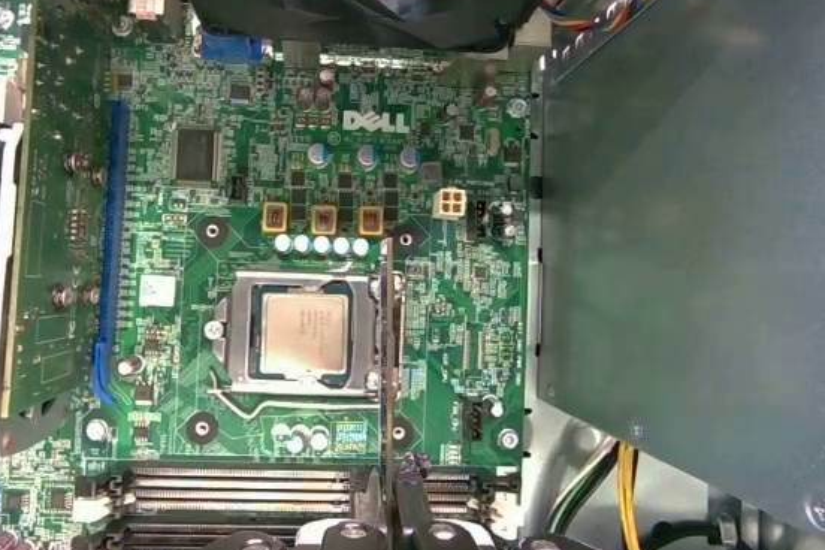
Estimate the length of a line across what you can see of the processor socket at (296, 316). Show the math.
True span ≈ 4.6 cm
Edges: (293, 393), (298, 272)
Span in pixels = √((298 − 293)² + (393 − 272)²) = 121 px
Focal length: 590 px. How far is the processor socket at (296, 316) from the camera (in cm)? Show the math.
Depth = focal length × true span / span in pixels = 590 × 4.6 / 121 = 22.4 cm
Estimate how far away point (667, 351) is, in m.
0.158
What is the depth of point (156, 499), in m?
0.220
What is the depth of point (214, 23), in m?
0.172
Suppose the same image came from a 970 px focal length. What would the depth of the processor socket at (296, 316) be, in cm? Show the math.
Depth = focal length × true span / span in pixels = 970 × 4.6 / 121 = 36.9 cm
